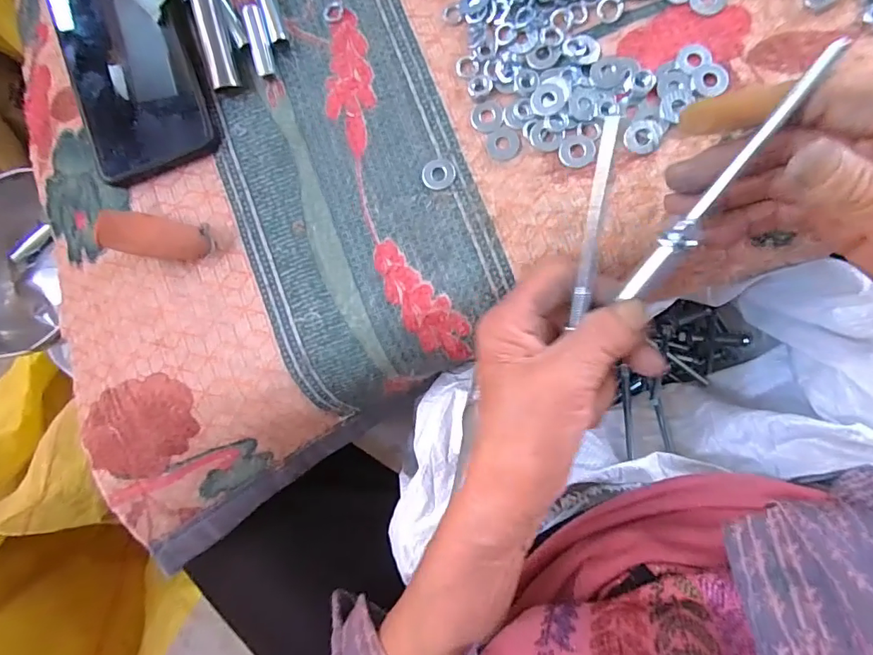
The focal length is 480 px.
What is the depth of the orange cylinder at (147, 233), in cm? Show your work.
Edge pixels: (94, 226), (215, 246)
Physical span ≈ 7.2 cm
Span in the image = √((215 - 94)² + (246 - 226)²) = 123 px
Depth = focal length × physical span / span in the image = 480 × 7.2 / 123 = 28.1 cm
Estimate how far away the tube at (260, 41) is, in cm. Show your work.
Edge pixels: (250, 3), (267, 78)
Physical span ≈ 4.7 cm
Span in the image = √((267 - 250)² + (78 - 3)²) = 77 px
Depth = focal length × physical span / span in the image = 480 × 4.7 / 77 = 29.3 cm
